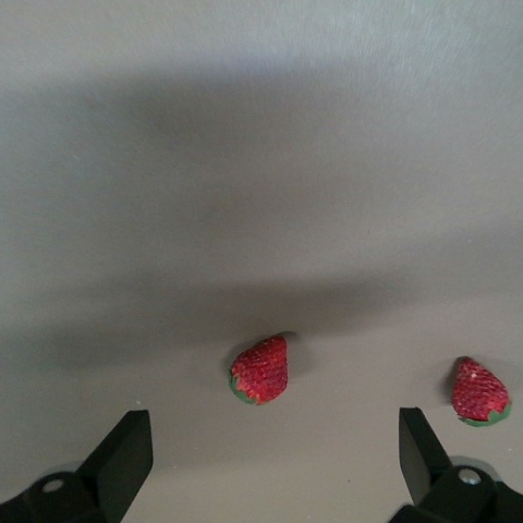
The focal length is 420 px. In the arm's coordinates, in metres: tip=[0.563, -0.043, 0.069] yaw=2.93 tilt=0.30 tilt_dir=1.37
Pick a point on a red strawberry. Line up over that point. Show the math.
Red strawberry: at (258, 371)
Spot straight below the gripper: (281, 316)
Offset right in the image: about -0.013 m
Offset up in the image: about -0.021 m
Image right, in the arm's axes = (cos(yaw), sin(yaw)) = (cos(2.93), sin(2.93)) = (-0.978, 0.210)
Image up, in the arm's axes = (-sin(yaw), cos(yaw)) = (-0.210, -0.978)
Move = offset right * image right + offset up * image up = -0.013 * (-0.978, 0.210) + (-0.021) * (-0.210, -0.978) = (0.017, 0.018) m
New position = tip + move = (0.563, -0.043) + (0.017, 0.018) = (0.580, -0.025) m
Distance to move = sqrt(0.017^2 + 0.018^2) = 0.025 m
Already lined up (within 0.02 m)? 0.025 >= 0.02, so no
